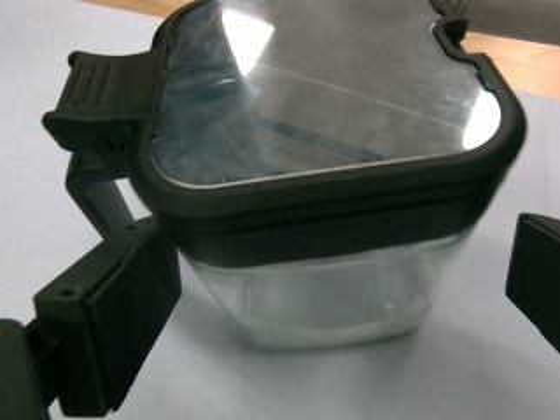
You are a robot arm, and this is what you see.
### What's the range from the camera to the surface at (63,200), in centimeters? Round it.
19cm

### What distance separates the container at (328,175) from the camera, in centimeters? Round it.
7cm

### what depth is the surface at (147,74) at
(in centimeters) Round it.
9cm

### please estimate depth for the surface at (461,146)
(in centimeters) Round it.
7cm

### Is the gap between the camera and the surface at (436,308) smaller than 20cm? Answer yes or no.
Yes

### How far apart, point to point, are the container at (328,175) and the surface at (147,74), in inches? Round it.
2in

